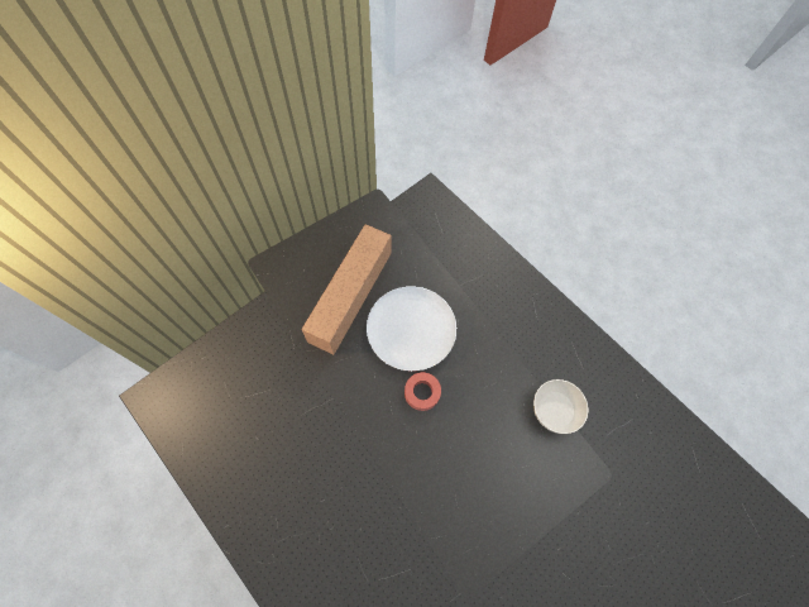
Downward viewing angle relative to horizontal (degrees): 66
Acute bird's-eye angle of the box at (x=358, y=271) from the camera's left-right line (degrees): 64
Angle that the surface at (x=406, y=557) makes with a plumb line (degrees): 90
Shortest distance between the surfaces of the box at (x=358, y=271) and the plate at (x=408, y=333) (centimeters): 2
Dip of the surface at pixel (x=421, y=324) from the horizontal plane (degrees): 0
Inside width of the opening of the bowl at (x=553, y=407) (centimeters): 8
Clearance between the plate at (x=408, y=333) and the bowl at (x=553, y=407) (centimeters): 15
